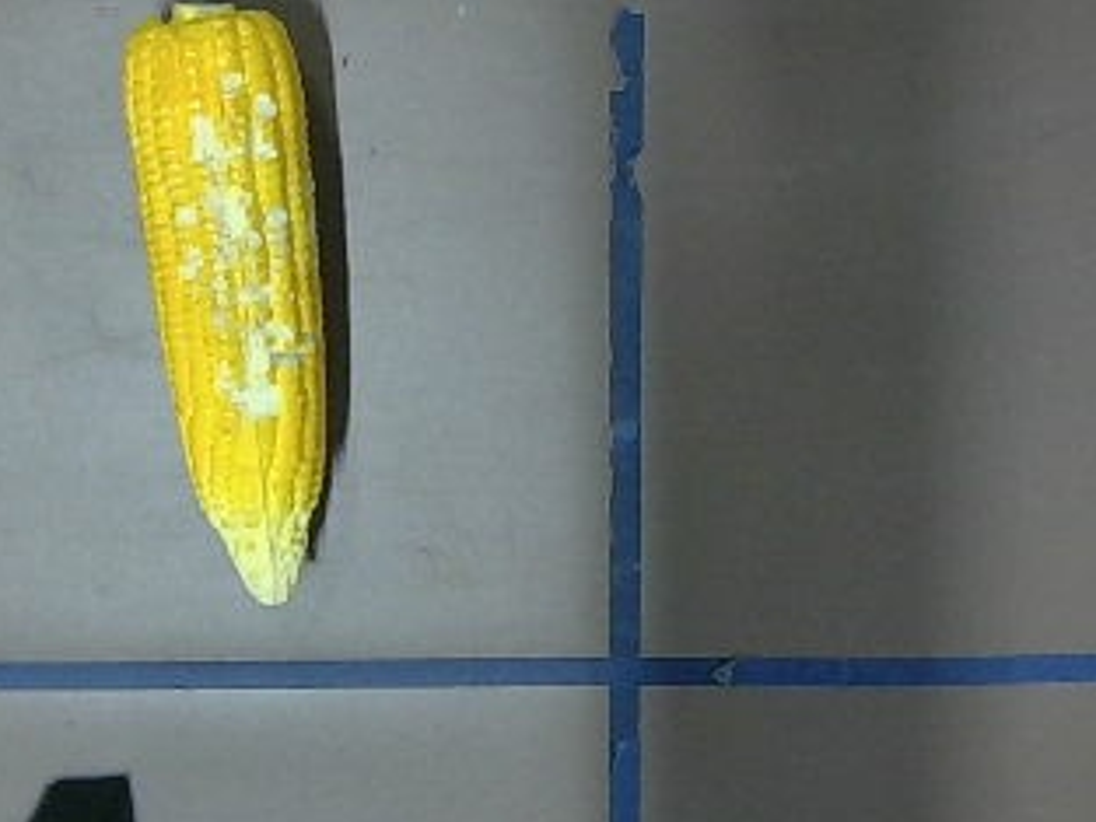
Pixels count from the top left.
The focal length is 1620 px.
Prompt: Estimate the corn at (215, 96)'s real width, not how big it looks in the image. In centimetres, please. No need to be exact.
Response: 5

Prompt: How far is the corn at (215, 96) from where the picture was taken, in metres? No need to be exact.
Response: 0.45

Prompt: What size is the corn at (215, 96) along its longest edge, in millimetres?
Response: 182

